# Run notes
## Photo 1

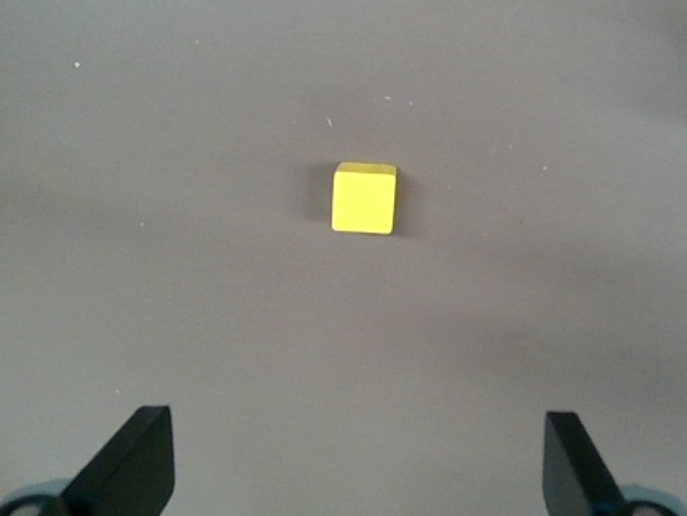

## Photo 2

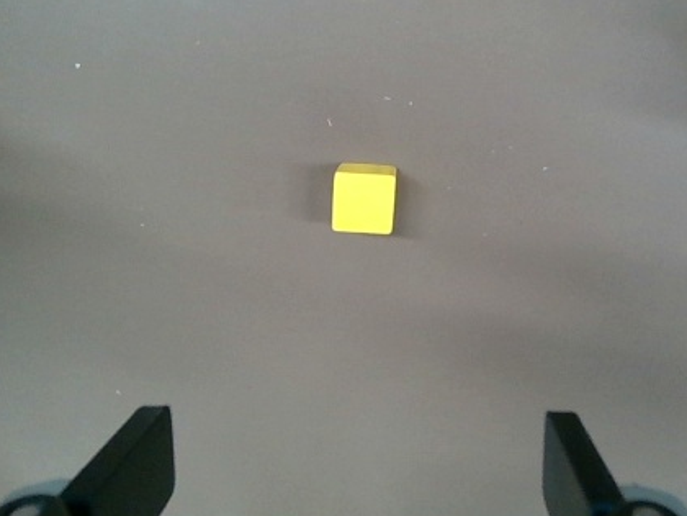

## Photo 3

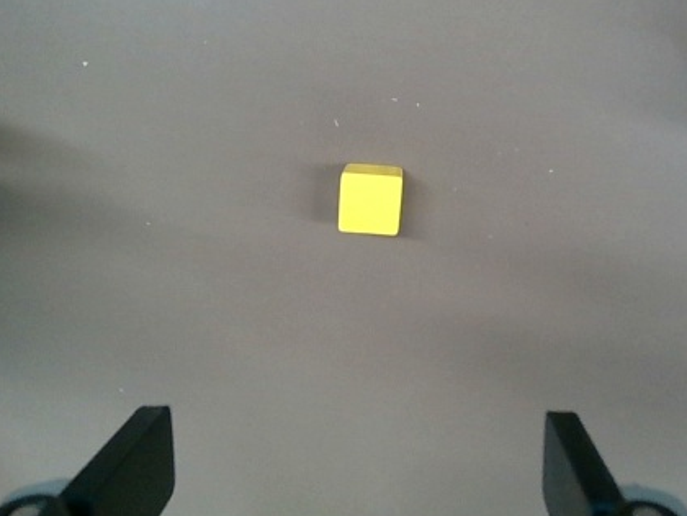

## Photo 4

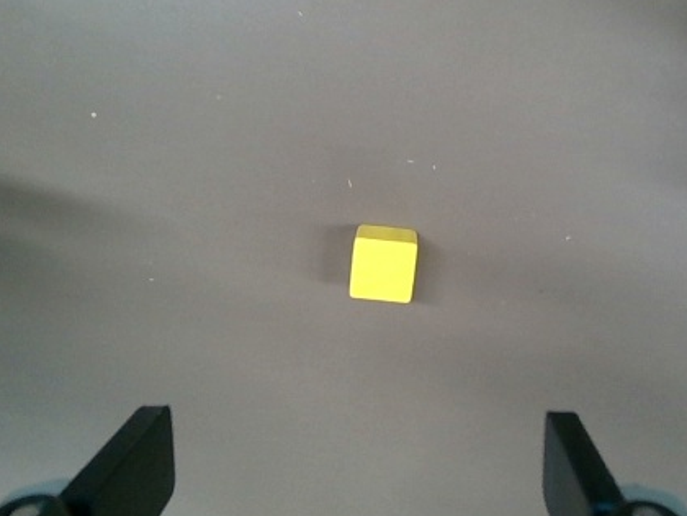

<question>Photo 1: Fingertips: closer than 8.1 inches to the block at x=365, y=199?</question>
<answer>no</answer>
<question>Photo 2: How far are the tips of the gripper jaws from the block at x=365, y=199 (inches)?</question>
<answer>around 14.1 inches</answer>
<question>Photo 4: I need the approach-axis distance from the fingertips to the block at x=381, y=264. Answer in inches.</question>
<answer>around 13.2 inches</answer>
